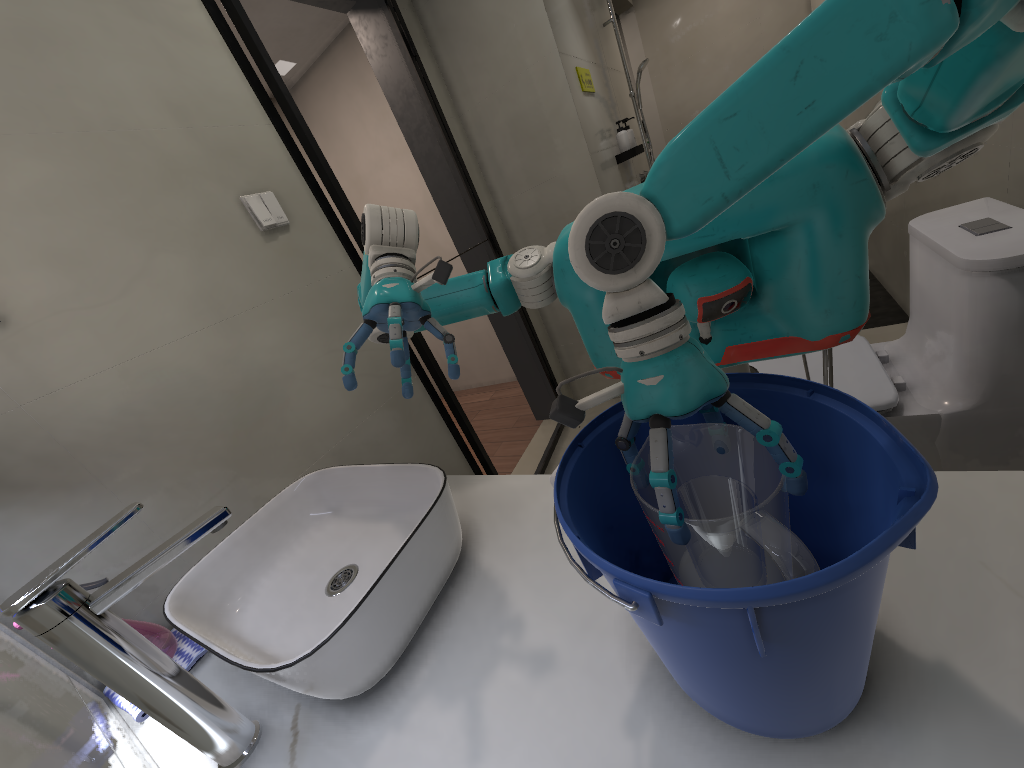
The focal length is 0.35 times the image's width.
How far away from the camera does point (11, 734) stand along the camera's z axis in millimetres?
328

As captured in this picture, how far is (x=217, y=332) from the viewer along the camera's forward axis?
3.030 ft

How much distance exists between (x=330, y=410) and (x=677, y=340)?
1.068 metres

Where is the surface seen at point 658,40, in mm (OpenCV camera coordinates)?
(1206, -2828, 3195)

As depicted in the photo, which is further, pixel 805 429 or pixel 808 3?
pixel 808 3

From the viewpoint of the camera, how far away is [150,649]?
440mm

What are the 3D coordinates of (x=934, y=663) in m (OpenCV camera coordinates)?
(0.343, 0.227, 0.315)

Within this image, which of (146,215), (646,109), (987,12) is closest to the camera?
(987,12)

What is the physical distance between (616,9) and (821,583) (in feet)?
13.926

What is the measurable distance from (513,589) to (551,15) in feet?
6.704

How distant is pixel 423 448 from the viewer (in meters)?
1.394

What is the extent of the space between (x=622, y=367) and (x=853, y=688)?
0.952 feet

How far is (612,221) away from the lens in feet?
0.865

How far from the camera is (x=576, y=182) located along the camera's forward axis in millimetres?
1794

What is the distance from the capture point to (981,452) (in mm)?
939

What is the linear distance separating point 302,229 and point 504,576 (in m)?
1.104

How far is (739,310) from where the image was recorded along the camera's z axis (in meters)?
0.614

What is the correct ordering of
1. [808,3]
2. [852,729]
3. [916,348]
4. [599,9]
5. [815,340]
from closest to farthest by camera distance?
1. [852,729]
2. [815,340]
3. [916,348]
4. [599,9]
5. [808,3]

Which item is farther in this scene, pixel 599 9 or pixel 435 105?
pixel 599 9

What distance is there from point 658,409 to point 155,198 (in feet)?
3.774

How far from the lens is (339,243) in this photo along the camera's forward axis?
1.228m

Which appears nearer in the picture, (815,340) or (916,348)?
(815,340)

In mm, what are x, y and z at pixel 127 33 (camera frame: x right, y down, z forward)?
(-854, -778, 862)
